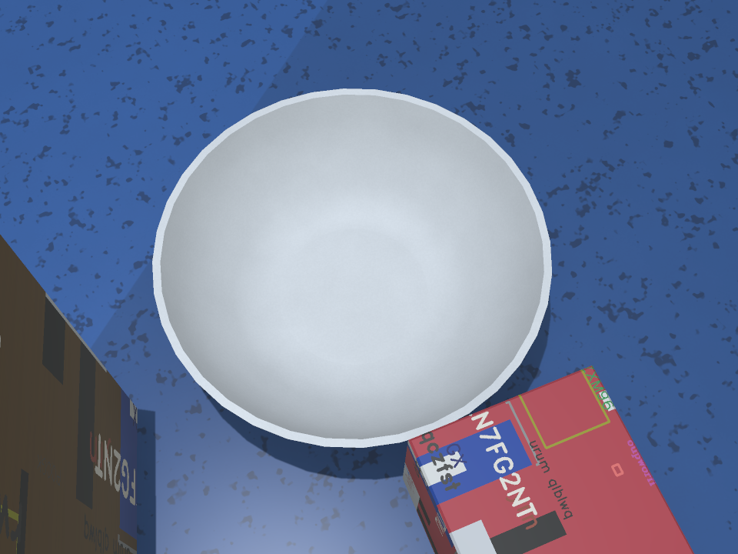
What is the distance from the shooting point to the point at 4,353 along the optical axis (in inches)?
8.87

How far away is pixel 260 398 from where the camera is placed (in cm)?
34.3

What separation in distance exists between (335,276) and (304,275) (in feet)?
0.043

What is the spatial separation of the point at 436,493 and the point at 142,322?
154mm

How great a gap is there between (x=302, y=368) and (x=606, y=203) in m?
0.154

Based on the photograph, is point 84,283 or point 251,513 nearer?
point 251,513

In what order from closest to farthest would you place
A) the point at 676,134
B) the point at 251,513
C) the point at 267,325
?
the point at 251,513 < the point at 267,325 < the point at 676,134

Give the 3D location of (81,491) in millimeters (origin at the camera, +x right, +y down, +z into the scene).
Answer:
(-88, 65, 278)

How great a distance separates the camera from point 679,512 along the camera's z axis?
34.9 centimetres

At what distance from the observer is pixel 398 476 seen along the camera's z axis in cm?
35.4

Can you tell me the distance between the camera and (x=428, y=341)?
37.3 centimetres

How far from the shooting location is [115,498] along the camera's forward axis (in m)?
0.318

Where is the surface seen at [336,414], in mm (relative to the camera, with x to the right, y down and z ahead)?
(-12, 52, 348)

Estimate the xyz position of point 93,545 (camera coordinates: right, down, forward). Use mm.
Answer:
(-86, 84, 286)

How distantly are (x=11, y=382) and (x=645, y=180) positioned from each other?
289 mm

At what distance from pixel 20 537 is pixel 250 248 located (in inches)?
7.16

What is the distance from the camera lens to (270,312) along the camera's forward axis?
0.379 m

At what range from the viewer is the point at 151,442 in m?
0.360

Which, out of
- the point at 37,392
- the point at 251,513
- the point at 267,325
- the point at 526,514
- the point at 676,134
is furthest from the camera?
the point at 676,134

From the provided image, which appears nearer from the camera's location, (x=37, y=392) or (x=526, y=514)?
(x=37, y=392)

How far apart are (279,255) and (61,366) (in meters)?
0.135

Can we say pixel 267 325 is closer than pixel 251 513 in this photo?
No

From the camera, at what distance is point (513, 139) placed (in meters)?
0.420
